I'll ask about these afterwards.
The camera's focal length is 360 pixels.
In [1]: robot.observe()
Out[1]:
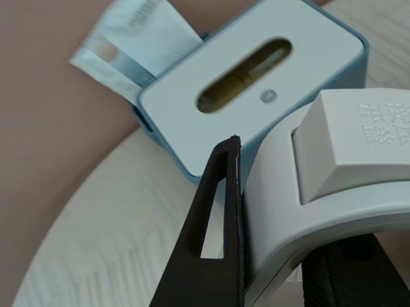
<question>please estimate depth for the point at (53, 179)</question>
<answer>45.3 centimeters</answer>
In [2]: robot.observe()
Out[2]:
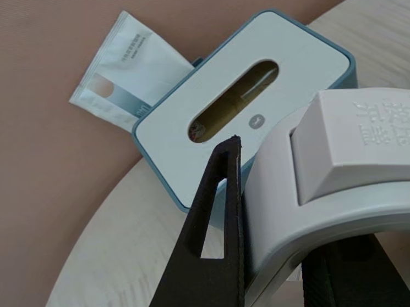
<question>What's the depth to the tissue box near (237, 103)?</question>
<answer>31.1 centimeters</answer>
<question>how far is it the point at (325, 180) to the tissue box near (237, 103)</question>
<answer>24.5 centimeters</answer>
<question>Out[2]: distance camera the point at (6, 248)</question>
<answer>46.0 centimeters</answer>
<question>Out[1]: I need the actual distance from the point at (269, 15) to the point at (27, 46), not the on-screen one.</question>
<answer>21.3 centimeters</answer>
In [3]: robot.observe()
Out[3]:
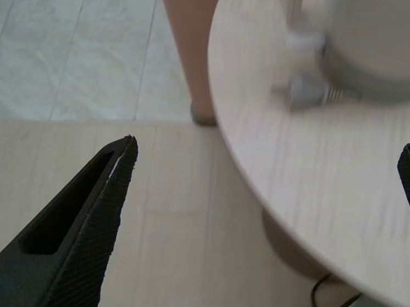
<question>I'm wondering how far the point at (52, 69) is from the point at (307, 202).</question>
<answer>134.6 centimeters</answer>
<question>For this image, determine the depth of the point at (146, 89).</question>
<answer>134.0 centimeters</answer>
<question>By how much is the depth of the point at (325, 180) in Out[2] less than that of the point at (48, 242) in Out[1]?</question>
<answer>33.9 centimeters</answer>
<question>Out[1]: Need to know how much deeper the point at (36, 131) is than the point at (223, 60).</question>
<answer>8.2 centimeters</answer>
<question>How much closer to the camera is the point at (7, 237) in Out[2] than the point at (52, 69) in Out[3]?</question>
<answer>98.5 centimeters</answer>
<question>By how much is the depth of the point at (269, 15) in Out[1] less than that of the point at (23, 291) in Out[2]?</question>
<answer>20.7 centimeters</answer>
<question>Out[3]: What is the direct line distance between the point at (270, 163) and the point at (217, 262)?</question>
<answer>78.3 centimeters</answer>
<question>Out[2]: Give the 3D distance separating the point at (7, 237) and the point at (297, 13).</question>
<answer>44.3 centimeters</answer>
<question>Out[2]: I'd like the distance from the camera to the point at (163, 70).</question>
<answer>36.5 centimeters</answer>
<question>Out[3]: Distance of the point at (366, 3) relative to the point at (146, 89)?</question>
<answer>111.6 centimeters</answer>
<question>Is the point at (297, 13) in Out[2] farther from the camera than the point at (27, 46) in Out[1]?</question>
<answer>yep</answer>
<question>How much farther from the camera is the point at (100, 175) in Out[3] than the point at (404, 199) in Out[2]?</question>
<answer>4.5 centimeters</answer>
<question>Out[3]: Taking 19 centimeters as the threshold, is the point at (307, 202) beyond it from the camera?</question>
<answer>yep</answer>
